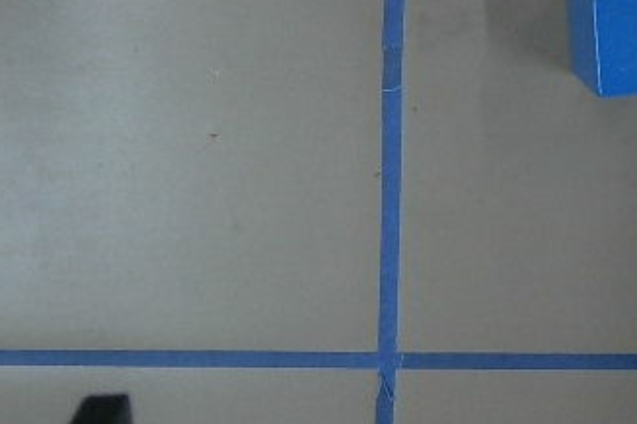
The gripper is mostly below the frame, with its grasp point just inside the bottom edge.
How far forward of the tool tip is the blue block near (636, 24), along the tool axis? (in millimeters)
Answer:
Roughly 260mm.
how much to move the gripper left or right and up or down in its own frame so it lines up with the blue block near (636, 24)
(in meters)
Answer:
Move 0.124m right and 0.056m up.
